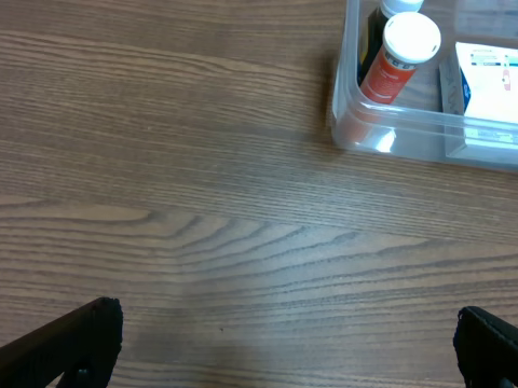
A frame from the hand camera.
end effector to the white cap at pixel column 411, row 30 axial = 15.8 cm.
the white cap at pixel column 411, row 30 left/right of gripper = Right.
